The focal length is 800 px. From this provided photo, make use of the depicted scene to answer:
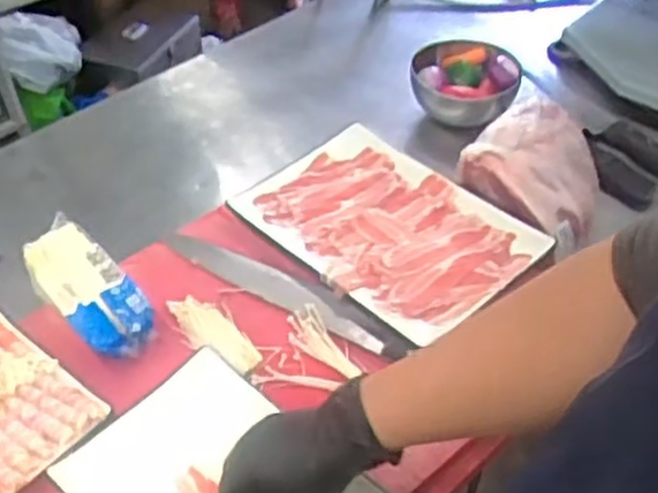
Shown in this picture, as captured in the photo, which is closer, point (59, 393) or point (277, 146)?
point (59, 393)

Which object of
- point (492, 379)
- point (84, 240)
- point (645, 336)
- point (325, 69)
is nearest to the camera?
point (645, 336)

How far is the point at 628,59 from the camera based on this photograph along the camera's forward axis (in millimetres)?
1137

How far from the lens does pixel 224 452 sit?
66.5 centimetres

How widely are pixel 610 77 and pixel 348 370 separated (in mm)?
645

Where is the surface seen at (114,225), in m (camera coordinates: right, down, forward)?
(-0.257, -0.026, 0.944)

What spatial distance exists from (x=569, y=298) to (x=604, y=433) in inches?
4.94

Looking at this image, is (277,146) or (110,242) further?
(277,146)

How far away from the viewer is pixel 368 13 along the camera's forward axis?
132.7cm

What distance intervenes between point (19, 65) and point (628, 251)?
192.2 cm

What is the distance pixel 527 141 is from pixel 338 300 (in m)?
0.291

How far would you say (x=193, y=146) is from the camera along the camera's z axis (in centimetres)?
107.1

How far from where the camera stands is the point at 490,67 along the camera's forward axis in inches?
42.65

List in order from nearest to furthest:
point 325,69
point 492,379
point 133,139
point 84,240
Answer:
point 492,379, point 84,240, point 133,139, point 325,69

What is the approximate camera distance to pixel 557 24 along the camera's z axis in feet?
4.319

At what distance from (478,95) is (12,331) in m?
0.644

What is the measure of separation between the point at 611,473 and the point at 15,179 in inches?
33.94

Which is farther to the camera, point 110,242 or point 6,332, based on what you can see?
point 110,242

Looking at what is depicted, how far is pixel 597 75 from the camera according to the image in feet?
3.713

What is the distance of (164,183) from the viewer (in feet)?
3.295

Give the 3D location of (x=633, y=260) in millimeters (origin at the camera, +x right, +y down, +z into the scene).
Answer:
(178, 8, 474)

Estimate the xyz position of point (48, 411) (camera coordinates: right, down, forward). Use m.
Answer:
(-0.241, 0.142, 0.676)

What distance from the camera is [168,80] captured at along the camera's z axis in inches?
46.18
